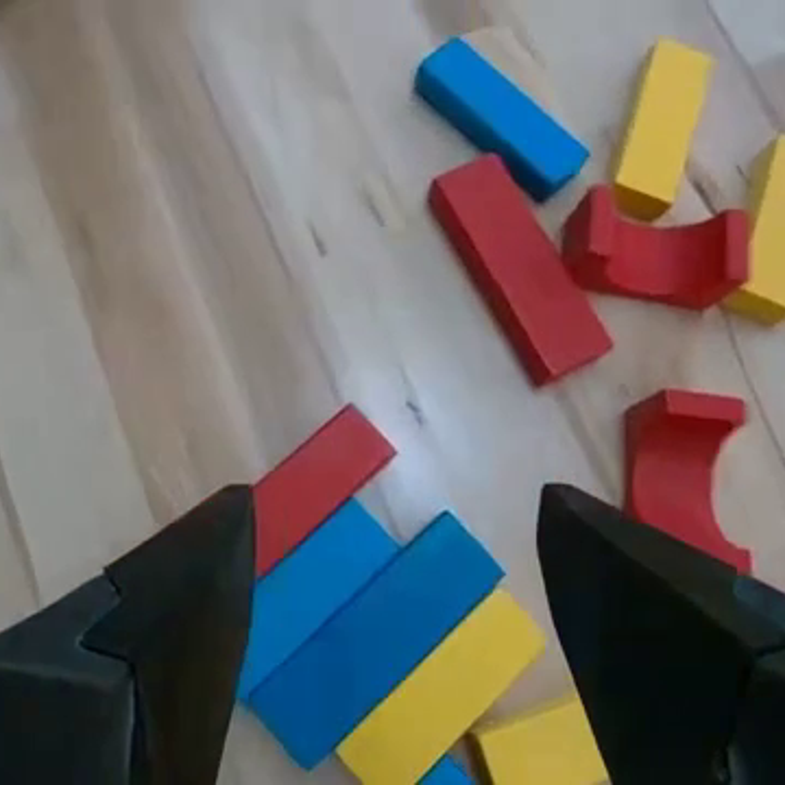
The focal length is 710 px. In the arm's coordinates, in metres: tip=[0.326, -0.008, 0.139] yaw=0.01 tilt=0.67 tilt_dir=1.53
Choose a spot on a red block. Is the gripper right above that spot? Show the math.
Red block: at (539, 304)
Spot straight below the gripper: (347, 570)
Offset right in the picture ≈ 0.072 m
Offset up in the picture ≈ 0.096 m
Picture right, in the arm's axes = (cos(yaw), sin(yaw)) = (cos(0.01), sin(0.01)) = (1.000, 0.010)
Picture up, in the arm's axes = (-sin(yaw), cos(yaw)) = (-0.010, 1.000)
Move = offset right × picture right + offset up × picture up = 0.072 × (1.000, 0.010) + 0.096 × (-0.010, 1.000) = (0.071, 0.097) m
New position = tip + move = (0.326, -0.008) + (0.071, 0.097) = (0.397, 0.089) m
Distance to move = √(0.071² + 0.097²) = 0.120 m
Lined up (within 0.02 m)? 0.120 ≥ 0.02, so no
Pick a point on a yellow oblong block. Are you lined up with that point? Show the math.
Yellow oblong block: at (655, 149)
Spot straight below the gripper: (347, 570)
Offset right in the picture ≈ 0.124 m
Offset up in the picture ≈ 0.164 m
Picture right, in the arm's axes = (cos(yaw), sin(yaw)) = (cos(0.01), sin(0.01)) = (1.000, 0.010)
Picture up, in the arm's axes = (-sin(yaw), cos(yaw)) = (-0.010, 1.000)
Move = offset right × picture right + offset up × picture up = 0.124 × (1.000, 0.010) + 0.164 × (-0.010, 1.000) = (0.122, 0.165) m
New position = tip + move = (0.326, -0.008) + (0.122, 0.165) = (0.448, 0.157) m
Distance to move = √(0.122² + 0.165²) = 0.205 m
Lined up (within 0.02 m)? 0.205 ≥ 0.02, so no
